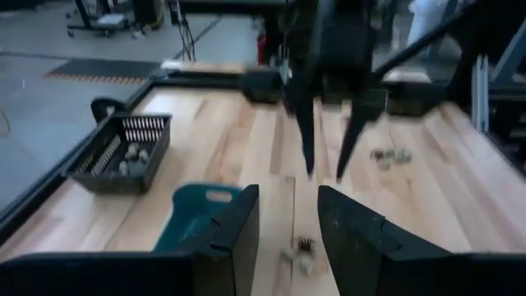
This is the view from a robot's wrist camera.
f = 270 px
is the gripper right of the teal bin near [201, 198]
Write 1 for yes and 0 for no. 1
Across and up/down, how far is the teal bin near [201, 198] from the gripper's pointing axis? left 9.2 cm and down 11.8 cm
